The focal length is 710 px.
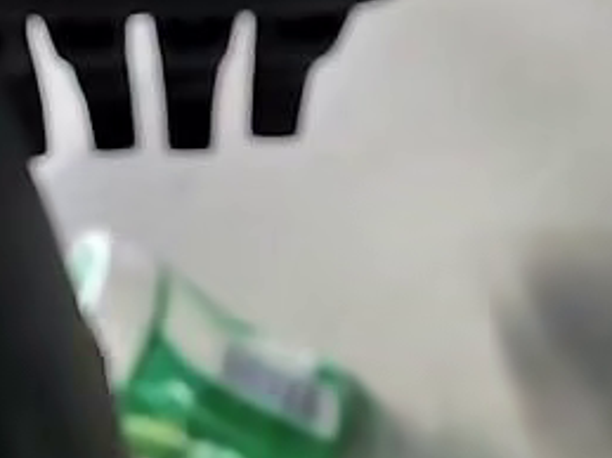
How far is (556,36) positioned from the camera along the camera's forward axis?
0.715ft

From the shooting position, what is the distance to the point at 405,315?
226mm

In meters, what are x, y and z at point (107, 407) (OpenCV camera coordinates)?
(-0.025, 0.023, 0.090)

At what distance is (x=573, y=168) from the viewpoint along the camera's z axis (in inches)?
8.02

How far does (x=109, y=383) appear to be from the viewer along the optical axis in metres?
0.09

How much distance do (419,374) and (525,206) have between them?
2.20 inches

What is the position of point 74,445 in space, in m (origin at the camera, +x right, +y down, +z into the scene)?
(-0.028, 0.026, 0.085)

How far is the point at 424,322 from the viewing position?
0.725ft

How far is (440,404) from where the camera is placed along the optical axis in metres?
0.21

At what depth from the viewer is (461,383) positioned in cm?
20.7

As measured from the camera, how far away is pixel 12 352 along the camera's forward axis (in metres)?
0.08

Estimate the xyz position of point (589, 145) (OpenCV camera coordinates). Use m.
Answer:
(0.073, -0.023, 0.202)

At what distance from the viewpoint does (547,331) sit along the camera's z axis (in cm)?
19.6
